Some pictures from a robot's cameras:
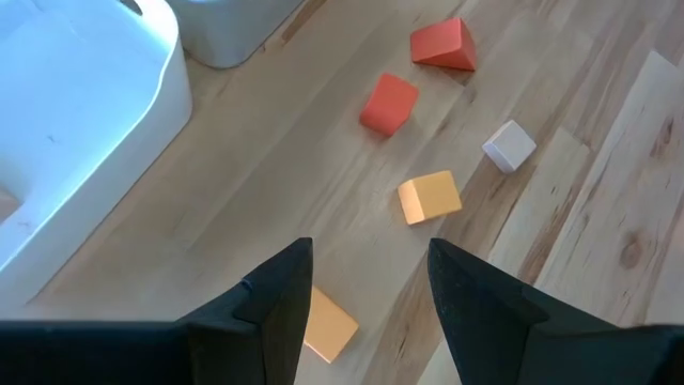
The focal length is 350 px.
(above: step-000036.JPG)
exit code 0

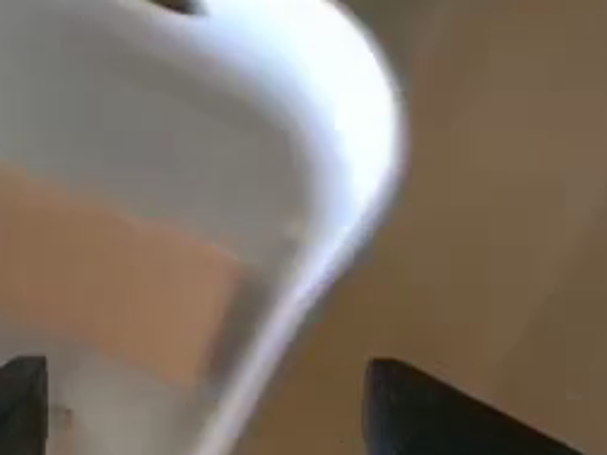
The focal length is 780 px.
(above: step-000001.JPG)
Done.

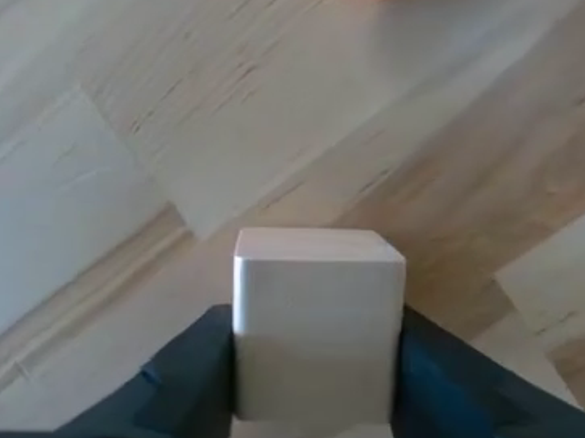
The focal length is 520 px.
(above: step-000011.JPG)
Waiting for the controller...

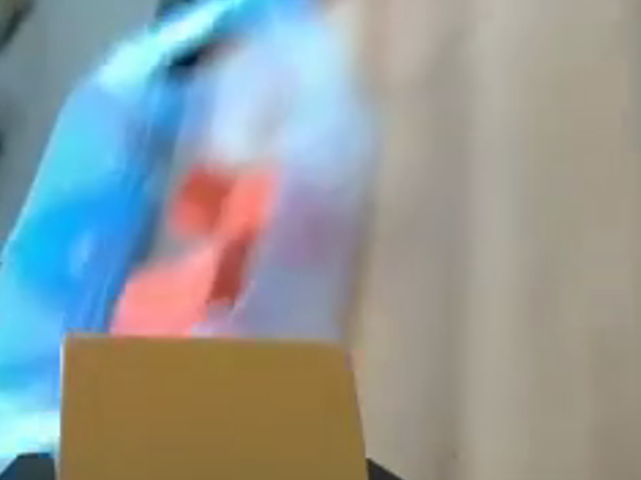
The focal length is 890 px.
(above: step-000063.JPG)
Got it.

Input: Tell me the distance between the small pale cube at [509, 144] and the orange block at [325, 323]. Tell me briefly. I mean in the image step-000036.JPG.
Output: Roughly 7.7 inches.
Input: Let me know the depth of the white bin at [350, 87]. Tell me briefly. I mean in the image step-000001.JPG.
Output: Maybe 4.9 inches.
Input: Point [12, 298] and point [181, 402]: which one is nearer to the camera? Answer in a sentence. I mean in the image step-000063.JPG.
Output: Point [181, 402] is nearer the lens.
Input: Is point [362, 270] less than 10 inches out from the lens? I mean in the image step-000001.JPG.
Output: yes
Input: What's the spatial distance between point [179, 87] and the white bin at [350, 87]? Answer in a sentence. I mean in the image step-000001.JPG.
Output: They're about 3.0 inches apart.
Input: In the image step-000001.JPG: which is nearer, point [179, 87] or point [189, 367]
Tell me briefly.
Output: Looks like point [189, 367].
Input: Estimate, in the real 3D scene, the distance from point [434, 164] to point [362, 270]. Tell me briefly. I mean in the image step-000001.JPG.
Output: approx 1.2 inches
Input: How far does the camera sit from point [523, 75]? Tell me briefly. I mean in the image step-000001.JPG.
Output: Around 7.9 inches.
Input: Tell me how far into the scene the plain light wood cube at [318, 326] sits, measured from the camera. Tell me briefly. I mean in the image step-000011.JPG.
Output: Approximately 3.5 inches.
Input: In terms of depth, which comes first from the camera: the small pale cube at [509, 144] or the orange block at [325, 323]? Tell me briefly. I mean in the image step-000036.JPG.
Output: The orange block, I think.
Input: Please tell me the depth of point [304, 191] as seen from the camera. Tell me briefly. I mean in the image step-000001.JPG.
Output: Roughly 7.5 inches from the viewpoint.
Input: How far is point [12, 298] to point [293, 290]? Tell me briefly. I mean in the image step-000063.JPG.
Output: Around 5.4 inches, point to point.
